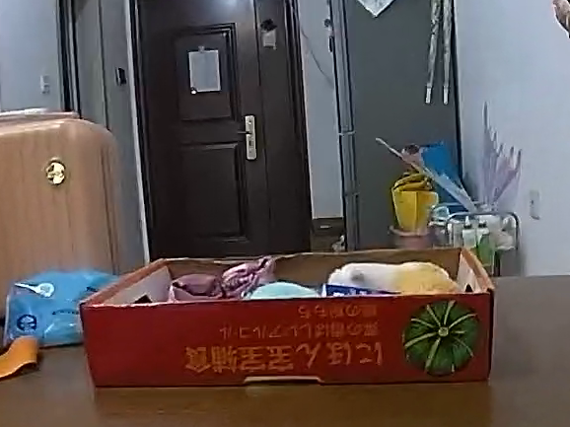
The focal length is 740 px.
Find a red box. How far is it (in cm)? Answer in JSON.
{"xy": [142, 340], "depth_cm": 57.4}
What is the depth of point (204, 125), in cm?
497.6
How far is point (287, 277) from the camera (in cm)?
76.3
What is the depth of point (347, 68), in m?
3.202
